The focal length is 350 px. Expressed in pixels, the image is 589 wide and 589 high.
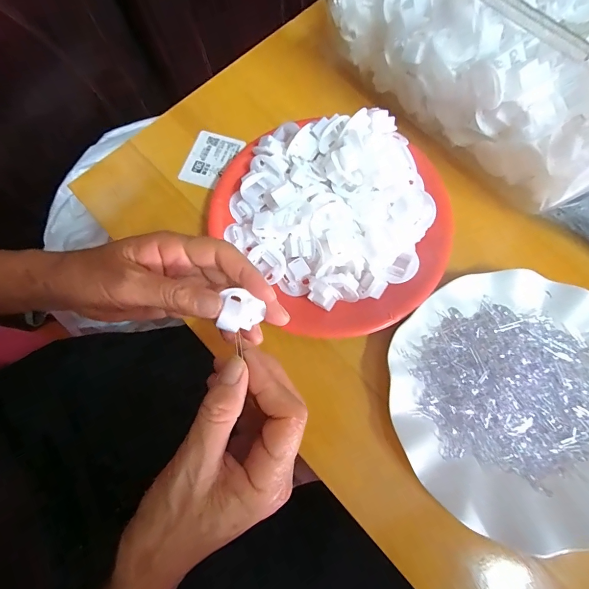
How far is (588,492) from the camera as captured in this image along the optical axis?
9.13 inches

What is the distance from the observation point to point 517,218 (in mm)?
308

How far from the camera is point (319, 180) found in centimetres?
28.0

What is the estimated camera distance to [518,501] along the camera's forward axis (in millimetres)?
233

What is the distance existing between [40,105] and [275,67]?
15.13 inches

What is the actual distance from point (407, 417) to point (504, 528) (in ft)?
0.28

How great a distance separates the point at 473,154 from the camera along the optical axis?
300 millimetres

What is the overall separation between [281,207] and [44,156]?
53.8cm

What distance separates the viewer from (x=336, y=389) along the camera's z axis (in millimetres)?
279

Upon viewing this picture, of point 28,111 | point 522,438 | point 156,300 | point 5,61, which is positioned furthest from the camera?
point 28,111

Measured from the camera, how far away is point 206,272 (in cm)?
23.0

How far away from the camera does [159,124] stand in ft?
1.14

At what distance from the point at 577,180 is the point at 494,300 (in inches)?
4.26

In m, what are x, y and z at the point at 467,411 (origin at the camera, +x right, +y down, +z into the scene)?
(0.123, 0.084, 0.246)

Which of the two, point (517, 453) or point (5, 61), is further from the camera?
point (5, 61)

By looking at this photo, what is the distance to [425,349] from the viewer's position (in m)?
0.26

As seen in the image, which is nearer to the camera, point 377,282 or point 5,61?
point 377,282

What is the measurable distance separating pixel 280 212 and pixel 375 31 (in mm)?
178

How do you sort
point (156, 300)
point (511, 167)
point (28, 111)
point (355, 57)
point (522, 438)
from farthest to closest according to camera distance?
point (28, 111), point (355, 57), point (511, 167), point (522, 438), point (156, 300)

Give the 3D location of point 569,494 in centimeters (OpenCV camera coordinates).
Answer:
(18.5, 13.5, 23.3)

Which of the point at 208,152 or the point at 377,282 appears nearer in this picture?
the point at 377,282

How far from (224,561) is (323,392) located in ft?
0.98

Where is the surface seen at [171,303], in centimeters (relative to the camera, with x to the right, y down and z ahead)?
(-7.4, 0.5, 20.9)
